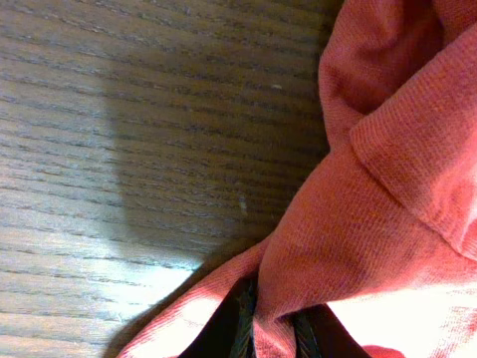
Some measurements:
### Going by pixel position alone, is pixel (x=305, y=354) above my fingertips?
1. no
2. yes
1

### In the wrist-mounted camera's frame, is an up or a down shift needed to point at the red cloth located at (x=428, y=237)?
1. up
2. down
1

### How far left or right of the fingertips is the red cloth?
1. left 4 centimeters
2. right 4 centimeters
2

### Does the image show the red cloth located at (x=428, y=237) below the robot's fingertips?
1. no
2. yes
1

